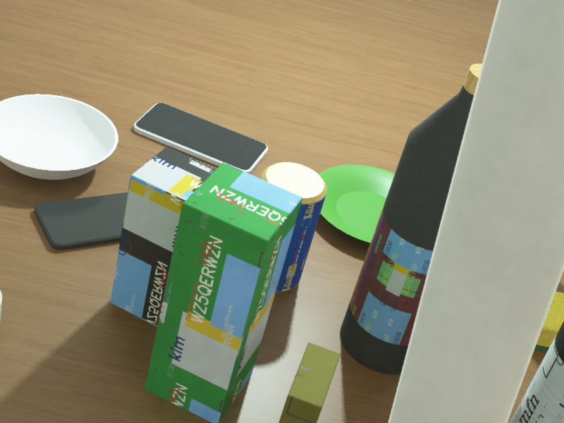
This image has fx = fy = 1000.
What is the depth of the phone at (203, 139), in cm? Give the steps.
Actual span ≈ 15.5 cm
Endpoints: (143, 115), (259, 162)
Span in pixels = sqrt((259 - 143)^2 + (162 - 115)^2) = 125 px
Distance = focal length * actual span / span in pixels = 1000 * 15.5 / 125 = 124.0 cm
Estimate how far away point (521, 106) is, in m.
0.424
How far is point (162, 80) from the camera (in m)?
1.313
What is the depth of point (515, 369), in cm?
51.9
